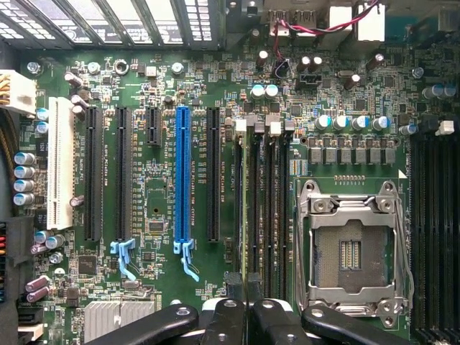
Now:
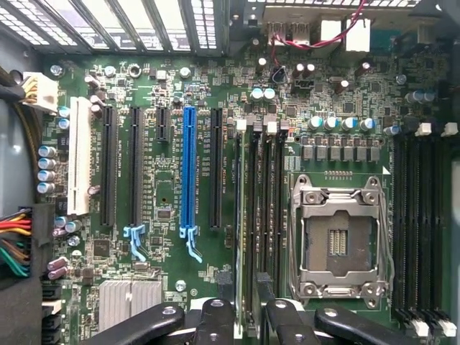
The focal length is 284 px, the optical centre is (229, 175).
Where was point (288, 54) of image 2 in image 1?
[292, 46]
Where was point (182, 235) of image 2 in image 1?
[177, 250]
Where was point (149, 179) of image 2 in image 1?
[139, 187]
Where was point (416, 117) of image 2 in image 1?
[435, 114]
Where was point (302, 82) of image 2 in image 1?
[308, 77]
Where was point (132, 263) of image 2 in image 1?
[121, 281]
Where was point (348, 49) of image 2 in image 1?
[360, 38]
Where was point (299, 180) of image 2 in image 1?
[306, 187]
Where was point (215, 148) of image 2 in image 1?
[212, 152]
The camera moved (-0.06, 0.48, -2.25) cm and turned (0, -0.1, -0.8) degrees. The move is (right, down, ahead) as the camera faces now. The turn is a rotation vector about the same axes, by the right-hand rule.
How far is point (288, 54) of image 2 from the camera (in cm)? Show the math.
In image 1: (292, 46)
Lens distortion: small
With the camera's turn undone = (292, 46) rotated by (0, 0.1, 0.8) degrees = (294, 47)
Disparity in y = 47 - 54 = -7 px, too small to triangulate
Estimated depth ≈ 22.0 cm
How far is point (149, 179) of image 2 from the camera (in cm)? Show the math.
In image 1: (139, 187)
Lens distortion: small
With the camera's turn undone = (139, 187) rotated by (0, 0.1, 0.8) degrees = (139, 186)
Disparity in x = 139 - 149 = -10 px
Pixels from centre = 139 - 229 = -90 px
Depth = (focal length × move right - pixels from centre × move ahead) / disparity = (284 × (-0.06) - (-90) × (-2.25)) / (-10) = (-17.04 - 202.5) / (-10) = -219.54 / (-10) = 22.0 cm
